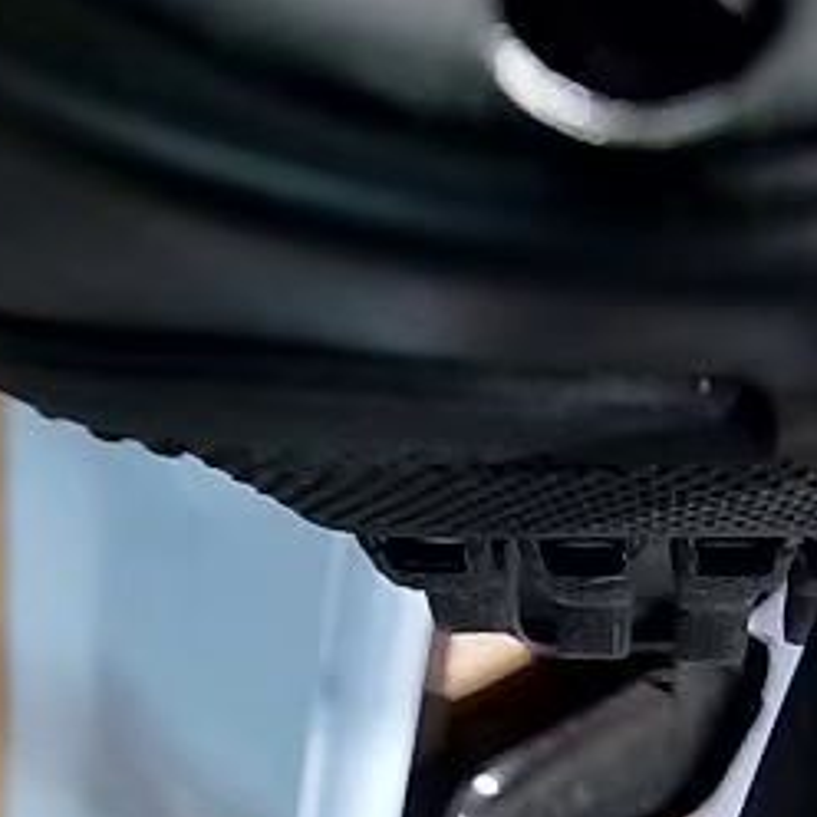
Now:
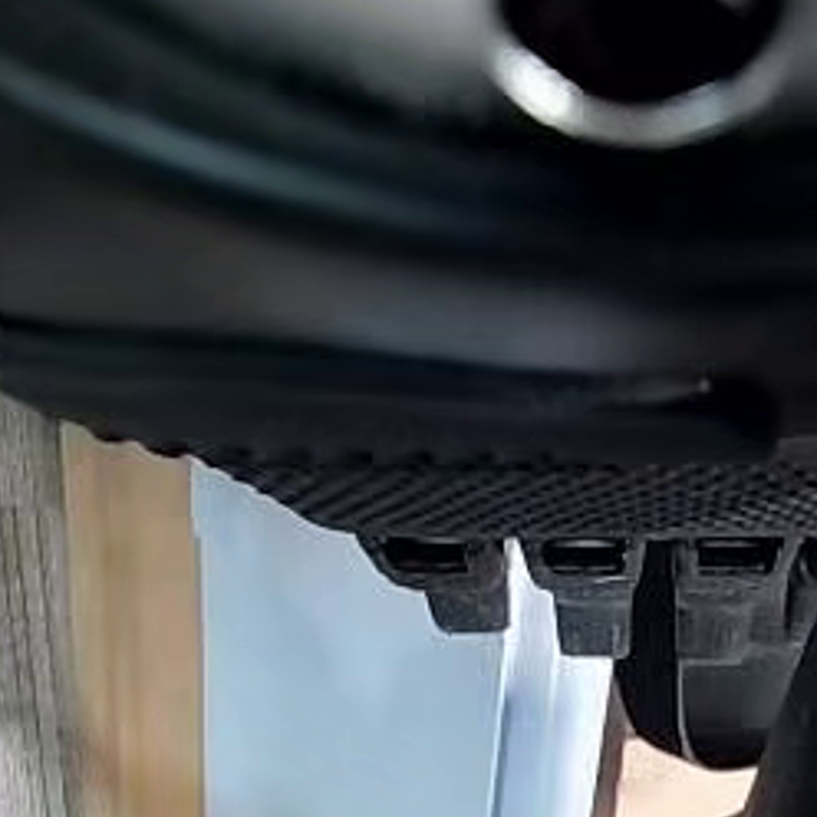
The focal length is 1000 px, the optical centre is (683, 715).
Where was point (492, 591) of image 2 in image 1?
on the gripper
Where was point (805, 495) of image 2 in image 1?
on the gripper
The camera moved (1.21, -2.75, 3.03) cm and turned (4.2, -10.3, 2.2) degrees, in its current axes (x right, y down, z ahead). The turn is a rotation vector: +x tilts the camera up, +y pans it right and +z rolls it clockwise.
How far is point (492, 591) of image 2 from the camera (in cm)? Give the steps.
Match in image 1: it moves with the camera, so can't triangulate
Depth by eye ~ 14.9 cm
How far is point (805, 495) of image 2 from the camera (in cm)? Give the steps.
Match in image 1: it moves with the camera, so can't triangulate
Depth by eye ~ 8.9 cm
